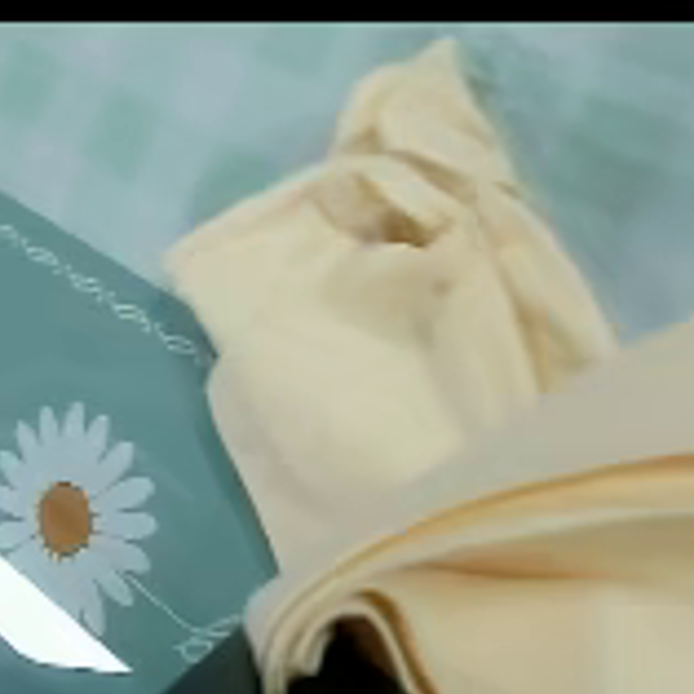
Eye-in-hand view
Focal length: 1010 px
<question>Now determine: the point at (x=81, y=621) or the point at (x=364, y=324), which is farther from the camera?</question>
<answer>The point at (x=81, y=621).</answer>
<question>does the camera sit more than 30 centimetres from the point at (x=227, y=550)
True or false?</question>
<answer>True.</answer>
<question>At what distance from the camera does the point at (x=355, y=351) appear?</question>
<answer>41.6 centimetres.</answer>
<question>How far is the point at (x=170, y=475) from me, looking through this camera?</question>
<answer>49.6 centimetres.</answer>
